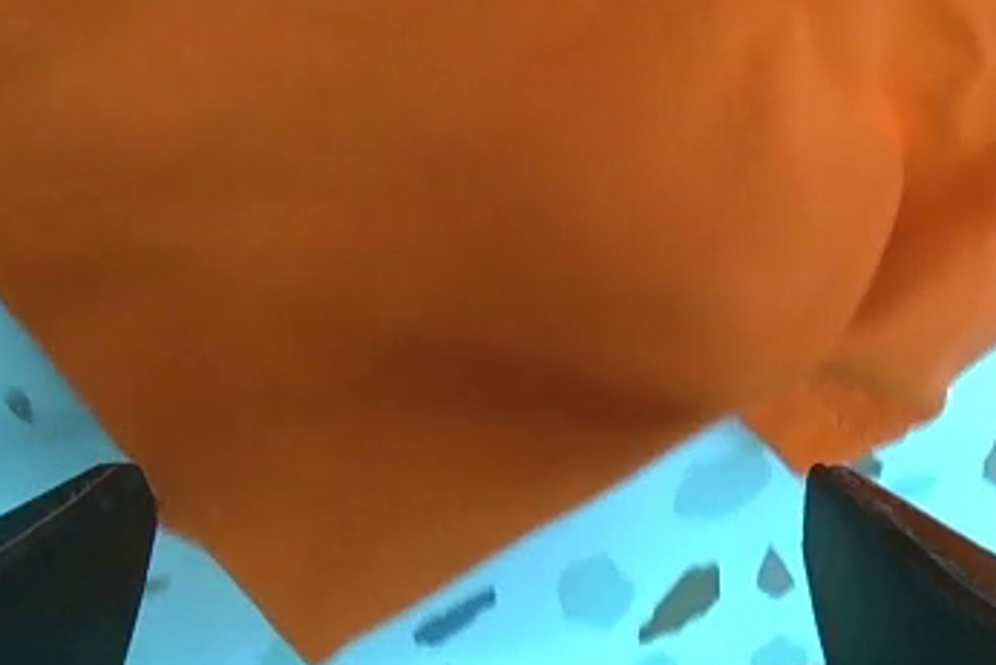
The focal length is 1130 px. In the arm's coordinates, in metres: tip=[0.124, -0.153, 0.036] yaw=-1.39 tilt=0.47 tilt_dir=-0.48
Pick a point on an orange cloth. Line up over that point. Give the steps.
Orange cloth: pixel (473, 50)
Where the gripper would land: (424, 384)
Offset right in the picture ≈ 0.008 m
Offset up in the picture ≈ 0.051 m
Picture right, in the arm's axes = (cos(yaw), sin(yaw)) = (cos(-1.39), sin(-1.39)) = (0.180, -0.984)
Picture up, in the arm's axes = (-sin(yaw), cos(yaw)) = (0.984, 0.180)
Move = offset right × picture right + offset up × picture up = 0.008 × (0.180, -0.984) + 0.051 × (0.984, 0.180) = (0.052, 0.001) m
Target = tip + move = (0.124, -0.153) + (0.052, 0.001) = (0.176, -0.152) m
Length of the move = √(0.052² + 0.001²) = 0.052 m
Already lined up (within 0.02 m)? 0.052 ≥ 0.02, so no
